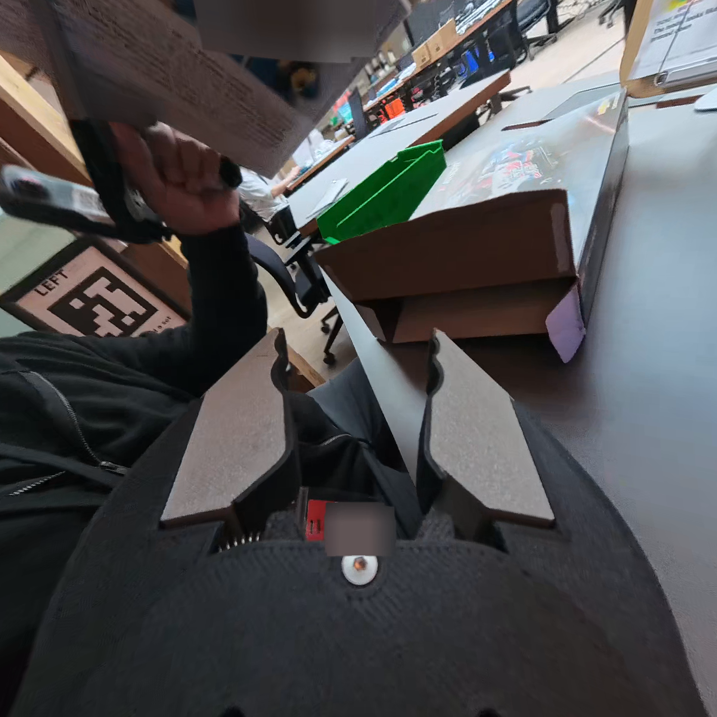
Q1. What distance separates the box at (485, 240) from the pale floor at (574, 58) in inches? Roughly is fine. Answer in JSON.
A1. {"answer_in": 191}

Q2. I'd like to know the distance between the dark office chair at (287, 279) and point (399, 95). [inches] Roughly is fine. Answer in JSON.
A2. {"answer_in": 158}

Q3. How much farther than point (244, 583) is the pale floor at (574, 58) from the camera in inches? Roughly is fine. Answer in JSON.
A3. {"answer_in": 125}

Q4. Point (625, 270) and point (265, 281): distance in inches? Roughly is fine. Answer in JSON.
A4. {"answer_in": 165}

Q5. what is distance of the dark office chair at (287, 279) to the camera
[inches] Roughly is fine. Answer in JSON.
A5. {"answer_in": 59}

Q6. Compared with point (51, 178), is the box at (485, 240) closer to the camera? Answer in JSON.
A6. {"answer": true}

